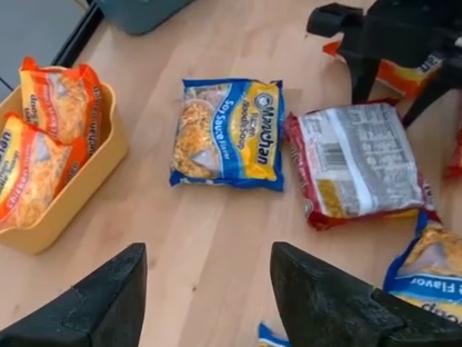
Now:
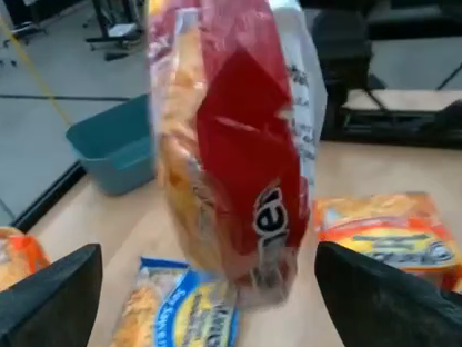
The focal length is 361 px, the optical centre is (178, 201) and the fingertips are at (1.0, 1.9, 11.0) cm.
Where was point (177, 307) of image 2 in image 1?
[228, 114]
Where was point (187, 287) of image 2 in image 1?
[234, 98]
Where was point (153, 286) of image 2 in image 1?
[203, 101]
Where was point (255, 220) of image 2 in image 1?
out of view
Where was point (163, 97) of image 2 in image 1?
out of view
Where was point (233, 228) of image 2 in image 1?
out of view
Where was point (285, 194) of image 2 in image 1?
out of view
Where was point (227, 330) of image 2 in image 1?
[275, 128]
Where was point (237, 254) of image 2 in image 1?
out of view
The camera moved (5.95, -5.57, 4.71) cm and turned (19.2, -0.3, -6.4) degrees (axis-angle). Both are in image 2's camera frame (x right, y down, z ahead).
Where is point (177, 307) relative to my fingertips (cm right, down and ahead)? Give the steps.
Same point in image 1: (228, 114)
Lens distortion: small
Without the rotation = (228, 114) rotated by (-19.2, 0.3, 6.4) degrees = (231, 243)
Disparity in y = 243 - 307 = -64 px
Pixels from centre = 243 - 201 = 42 px
Depth = (focal length · move down - pixels from centre · move ahead) / disparity = (361 · (-5.57) - 42 · 4.71) / (-64) = (-2010.77 - 197.82) / (-64) = -2208.59 / (-64) = 34.5 cm
Right of the camera = (x - centre x) · depth / focal length = (177 - 178) · 34.5 / 361 = -0.1 cm
Down from the camera = (y - centre y) · depth / focal length = (307 - 201) · 34.5 / 361 = 10.1 cm
Offset = (right, down, depth) - fingertips = (-0.1, 10.1, 34.5) - (1.0, 1.9, 11.0) = (-1.1, 8.2, 23.5) cm
Between the fingers? no
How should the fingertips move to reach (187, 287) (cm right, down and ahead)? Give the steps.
Same point in image 1: (234, 98)
Lens distortion: small
Without the rotation = (234, 98) rotated by (-19.2, 0.3, 6.4) degrees = (238, 228)
Disparity in y = 228 - 287 = -59 px
Pixels from centre = 228 - 201 = 27 px
Depth = (focal length · move down - pixels from centre · move ahead) / disparity = (361 · (-5.57) - 27 · 4.71) / (-59) = (-2010.77 - 127.17) / (-59) = -2137.94 / (-59) = 36.2 cm
Right of the camera = (x - centre x) · depth / focal length = (187 - 178) · 36.2 / 361 = 0.9 cm
Down from the camera = (y - centre y) · depth / focal length = (287 - 201) · 36.2 / 361 = 8.6 cm
Offset = (right, down, depth) - fingertips = (0.9, 8.6, 36.2) - (1.0, 1.9, 11.0) = (-0.1, 6.7, 25.2) cm
Between the fingers? no
